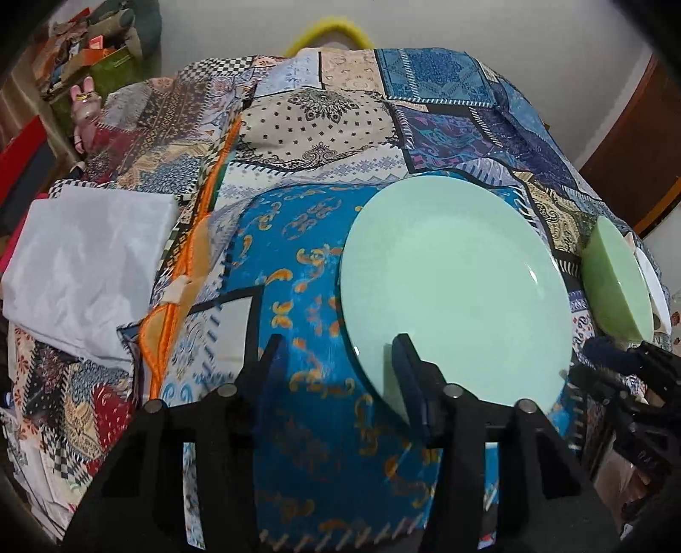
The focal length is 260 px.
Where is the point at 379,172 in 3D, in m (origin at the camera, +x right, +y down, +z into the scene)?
(0.039, -0.104, 0.249)

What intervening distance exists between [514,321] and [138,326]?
13.15 inches

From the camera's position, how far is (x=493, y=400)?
12.2cm

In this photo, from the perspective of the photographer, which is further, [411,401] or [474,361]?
[474,361]

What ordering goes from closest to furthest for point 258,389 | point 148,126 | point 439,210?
point 258,389 < point 439,210 < point 148,126

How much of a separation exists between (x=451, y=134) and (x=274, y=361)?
1.437 feet

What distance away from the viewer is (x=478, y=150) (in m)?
0.304

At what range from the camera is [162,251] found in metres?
0.288

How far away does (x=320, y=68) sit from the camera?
0.436 m

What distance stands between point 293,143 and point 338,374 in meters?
0.318

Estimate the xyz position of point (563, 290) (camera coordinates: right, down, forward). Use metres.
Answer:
(0.178, 0.012, 0.153)

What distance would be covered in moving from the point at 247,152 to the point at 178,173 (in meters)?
0.153

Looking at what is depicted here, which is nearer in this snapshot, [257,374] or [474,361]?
[257,374]

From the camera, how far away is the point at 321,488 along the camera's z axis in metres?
0.091

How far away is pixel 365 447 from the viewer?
10.5cm

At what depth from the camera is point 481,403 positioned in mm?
70

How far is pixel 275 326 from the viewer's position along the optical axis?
0.411 ft

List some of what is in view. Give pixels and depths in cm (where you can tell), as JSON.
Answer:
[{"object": "mint-green plate", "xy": [456, 294], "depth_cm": 15.1}, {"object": "light green bowl", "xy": [617, 289]}, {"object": "folded white cloth", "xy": [85, 272]}]
